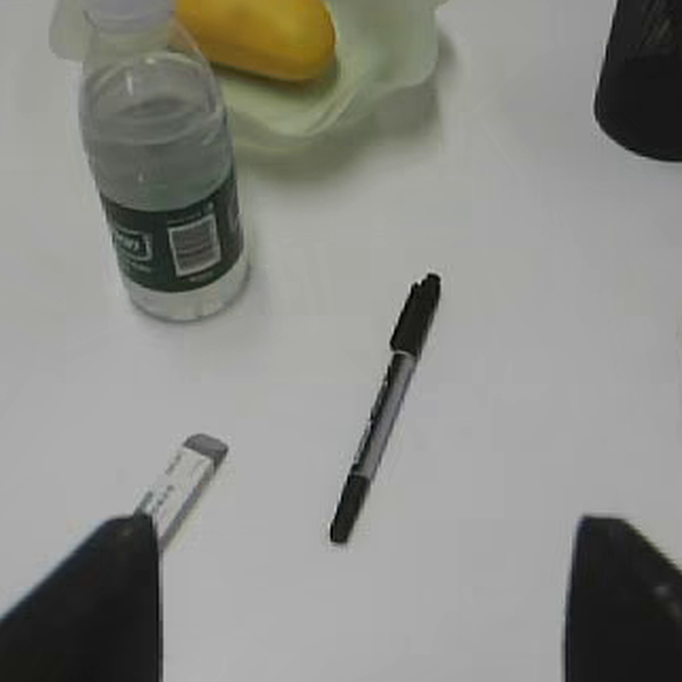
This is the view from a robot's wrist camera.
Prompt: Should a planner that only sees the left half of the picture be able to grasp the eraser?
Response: yes

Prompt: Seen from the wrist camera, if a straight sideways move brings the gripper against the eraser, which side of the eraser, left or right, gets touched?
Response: right

